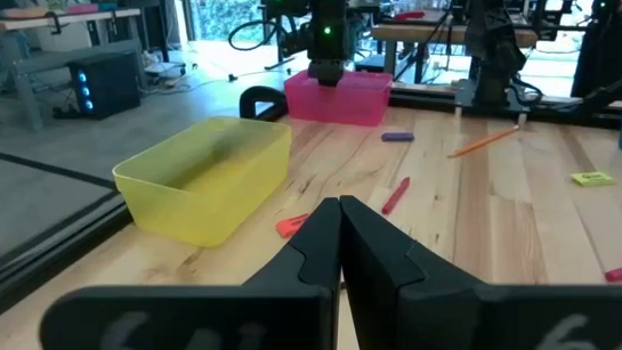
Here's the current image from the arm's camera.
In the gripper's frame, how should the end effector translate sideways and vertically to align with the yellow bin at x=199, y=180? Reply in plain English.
Aligning the claw with the yellow bin at x=199, y=180 in gripper coordinates takes 145 millimetres to the left and 146 millimetres down.

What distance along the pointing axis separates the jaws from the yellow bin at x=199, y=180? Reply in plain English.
The fingertips would draw even with the yellow bin after a forward move of 335 millimetres.

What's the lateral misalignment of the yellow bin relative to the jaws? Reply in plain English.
For the fingers to line up with the yellow bin, the hand should shift 145 millimetres to the left.

